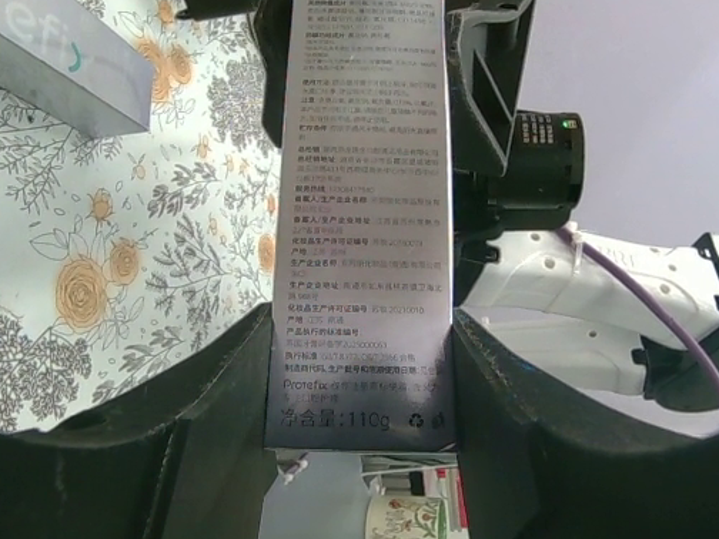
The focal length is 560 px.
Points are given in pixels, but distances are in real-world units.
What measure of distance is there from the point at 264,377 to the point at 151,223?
0.292 meters

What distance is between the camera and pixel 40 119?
29.2cm

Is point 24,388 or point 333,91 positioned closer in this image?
point 333,91

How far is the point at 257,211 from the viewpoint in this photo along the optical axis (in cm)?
55.2

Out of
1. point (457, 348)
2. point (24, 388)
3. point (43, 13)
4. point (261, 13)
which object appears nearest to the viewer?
point (457, 348)

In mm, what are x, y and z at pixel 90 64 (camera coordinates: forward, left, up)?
(276, 135, 103)

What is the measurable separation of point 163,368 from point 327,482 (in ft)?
1.281

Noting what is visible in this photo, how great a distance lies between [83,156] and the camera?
322 mm

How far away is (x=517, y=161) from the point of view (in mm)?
303

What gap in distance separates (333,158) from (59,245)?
221 mm

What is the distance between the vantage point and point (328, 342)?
131 millimetres

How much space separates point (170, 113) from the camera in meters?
0.412

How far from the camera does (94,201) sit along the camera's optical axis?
1.082 ft

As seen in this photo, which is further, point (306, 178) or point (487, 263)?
point (487, 263)

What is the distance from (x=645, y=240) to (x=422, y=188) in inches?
26.97

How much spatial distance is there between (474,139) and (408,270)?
0.273 ft

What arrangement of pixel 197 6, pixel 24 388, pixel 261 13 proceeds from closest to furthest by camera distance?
1. pixel 261 13
2. pixel 24 388
3. pixel 197 6

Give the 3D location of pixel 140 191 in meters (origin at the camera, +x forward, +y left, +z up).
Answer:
(0.372, 0.146, 0.052)

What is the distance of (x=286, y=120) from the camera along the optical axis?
0.478 ft

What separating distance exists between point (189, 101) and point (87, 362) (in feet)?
0.727

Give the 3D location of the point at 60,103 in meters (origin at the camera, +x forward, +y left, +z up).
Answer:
(0.284, 0.154, 0.085)

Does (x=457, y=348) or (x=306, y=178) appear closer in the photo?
(x=457, y=348)

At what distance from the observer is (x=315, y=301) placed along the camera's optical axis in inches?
5.27
